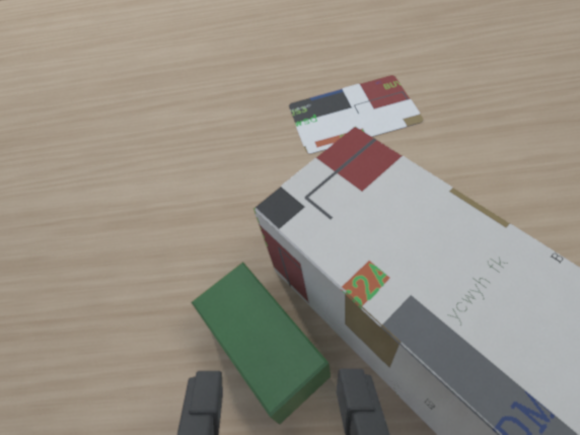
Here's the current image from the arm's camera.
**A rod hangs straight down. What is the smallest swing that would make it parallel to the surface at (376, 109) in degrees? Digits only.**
90

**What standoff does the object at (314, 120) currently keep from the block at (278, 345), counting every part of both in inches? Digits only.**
4.0

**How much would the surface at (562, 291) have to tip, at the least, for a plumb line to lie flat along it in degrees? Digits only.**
90

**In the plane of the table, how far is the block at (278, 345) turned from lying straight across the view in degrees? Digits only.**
50

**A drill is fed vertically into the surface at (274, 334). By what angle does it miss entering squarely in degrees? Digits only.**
0

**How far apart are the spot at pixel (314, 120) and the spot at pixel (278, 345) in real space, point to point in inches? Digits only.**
6.8

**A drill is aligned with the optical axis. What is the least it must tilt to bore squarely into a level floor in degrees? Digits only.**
32

